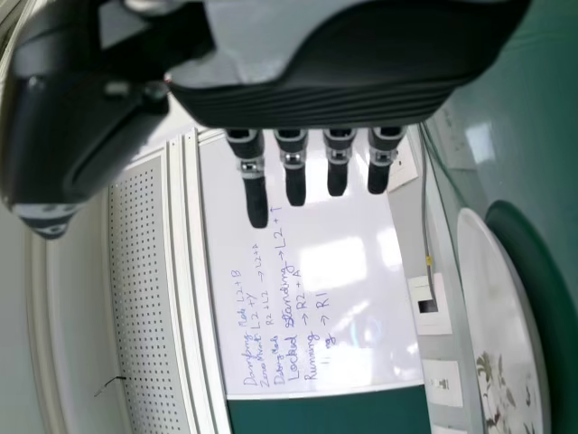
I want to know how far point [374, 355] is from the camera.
65.2 cm

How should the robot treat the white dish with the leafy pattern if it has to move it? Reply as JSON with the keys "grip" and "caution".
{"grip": "hold it gently but securely by the rim", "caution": "move slowly and set it down softly, as it may be breakable"}

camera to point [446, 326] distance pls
53.2 cm

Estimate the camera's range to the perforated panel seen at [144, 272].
93.9 cm

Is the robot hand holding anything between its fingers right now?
No, nothing is seen in its fingers.

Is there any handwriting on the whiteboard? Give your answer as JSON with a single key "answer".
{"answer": "yes"}

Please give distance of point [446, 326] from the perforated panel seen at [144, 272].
82.5 cm

